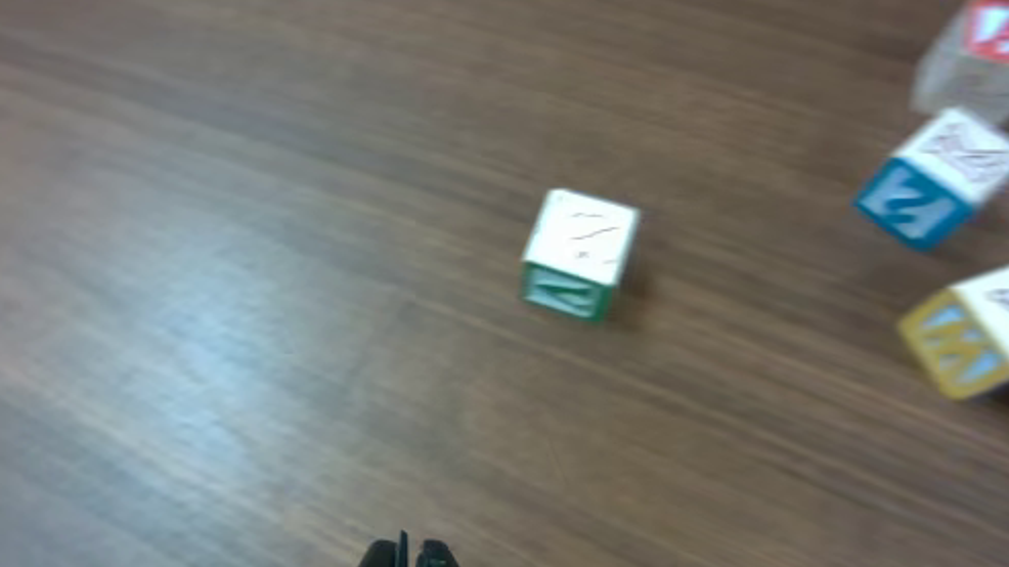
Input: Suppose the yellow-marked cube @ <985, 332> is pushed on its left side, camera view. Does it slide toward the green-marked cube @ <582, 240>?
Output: no
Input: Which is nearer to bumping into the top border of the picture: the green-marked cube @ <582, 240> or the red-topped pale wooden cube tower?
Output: the red-topped pale wooden cube tower
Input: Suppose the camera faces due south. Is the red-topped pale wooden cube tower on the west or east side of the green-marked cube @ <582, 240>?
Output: west
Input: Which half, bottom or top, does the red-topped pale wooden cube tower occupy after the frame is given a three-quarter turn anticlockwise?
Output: bottom
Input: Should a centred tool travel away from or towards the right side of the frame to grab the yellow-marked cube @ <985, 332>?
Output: towards
